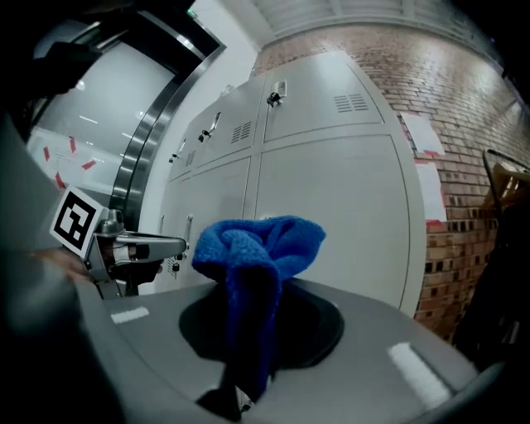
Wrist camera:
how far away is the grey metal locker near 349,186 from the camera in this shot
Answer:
I'd say 0.174 m.
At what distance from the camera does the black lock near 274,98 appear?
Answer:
That's 0.264 m.
